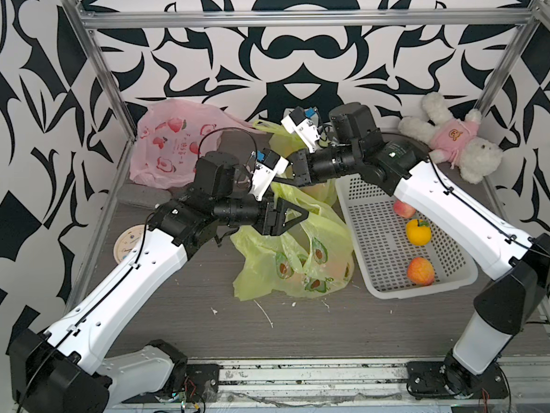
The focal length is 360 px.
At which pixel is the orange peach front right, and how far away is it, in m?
(420, 271), 0.849 m
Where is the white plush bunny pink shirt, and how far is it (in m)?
(457, 142), 1.096 m
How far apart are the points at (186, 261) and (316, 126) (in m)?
0.327
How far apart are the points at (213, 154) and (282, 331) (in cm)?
48.6
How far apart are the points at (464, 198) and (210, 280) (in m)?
0.639
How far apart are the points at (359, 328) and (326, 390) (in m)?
0.152
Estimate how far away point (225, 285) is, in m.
0.880
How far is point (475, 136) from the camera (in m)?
1.104
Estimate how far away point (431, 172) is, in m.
0.527
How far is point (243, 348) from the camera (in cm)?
80.3
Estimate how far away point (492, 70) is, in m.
1.090
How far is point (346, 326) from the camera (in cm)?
83.9
